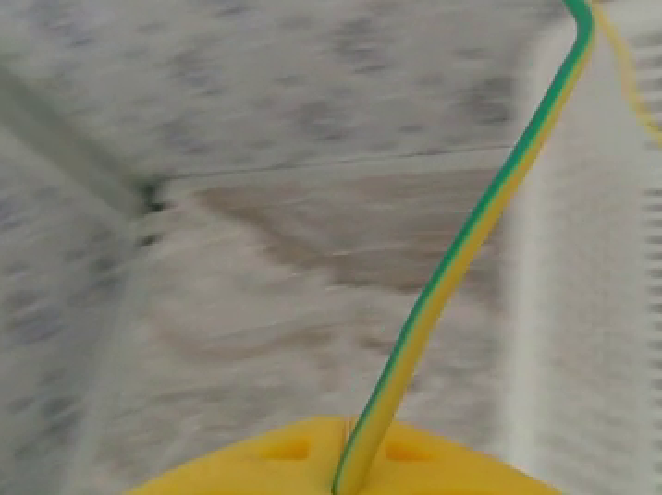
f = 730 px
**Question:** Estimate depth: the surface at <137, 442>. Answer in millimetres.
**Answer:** It's about 475 millimetres away.

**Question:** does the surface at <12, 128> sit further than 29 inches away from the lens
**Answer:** no

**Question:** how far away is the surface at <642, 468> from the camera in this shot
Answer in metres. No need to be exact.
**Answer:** The depth is 0.34 metres.

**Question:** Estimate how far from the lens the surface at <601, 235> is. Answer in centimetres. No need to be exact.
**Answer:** It's 35 centimetres away.

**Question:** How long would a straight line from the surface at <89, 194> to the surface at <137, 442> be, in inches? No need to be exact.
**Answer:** Around 8 inches, point to point.

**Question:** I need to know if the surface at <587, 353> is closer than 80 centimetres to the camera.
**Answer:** yes

